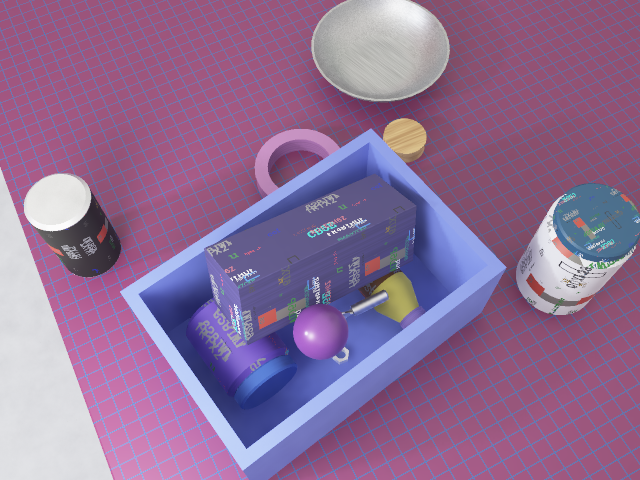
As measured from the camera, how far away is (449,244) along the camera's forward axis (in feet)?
2.297

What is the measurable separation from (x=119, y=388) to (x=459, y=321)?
358mm

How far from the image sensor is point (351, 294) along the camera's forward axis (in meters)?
0.770

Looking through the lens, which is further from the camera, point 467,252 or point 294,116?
point 294,116

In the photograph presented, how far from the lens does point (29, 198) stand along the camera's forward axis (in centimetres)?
69.0

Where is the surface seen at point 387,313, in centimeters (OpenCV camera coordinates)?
(7.0, 7.7, 73.0)

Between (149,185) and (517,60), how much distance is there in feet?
1.641

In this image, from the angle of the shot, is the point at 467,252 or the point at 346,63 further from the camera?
the point at 346,63

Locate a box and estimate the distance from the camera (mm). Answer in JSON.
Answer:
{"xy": [310, 256], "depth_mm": 626}

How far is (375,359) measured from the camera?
617mm

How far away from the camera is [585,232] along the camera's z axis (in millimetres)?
640

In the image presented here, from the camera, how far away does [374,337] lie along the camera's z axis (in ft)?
2.453

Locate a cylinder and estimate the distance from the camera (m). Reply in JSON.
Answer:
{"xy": [405, 138], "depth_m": 0.841}

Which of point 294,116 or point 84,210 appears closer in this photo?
point 84,210

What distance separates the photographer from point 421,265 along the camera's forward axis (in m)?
0.785

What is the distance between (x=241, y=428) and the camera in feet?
2.317

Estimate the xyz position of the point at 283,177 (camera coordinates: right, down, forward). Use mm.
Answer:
(-44, -75, 841)

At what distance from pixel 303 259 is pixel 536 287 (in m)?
0.264

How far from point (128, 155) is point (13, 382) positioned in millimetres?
973
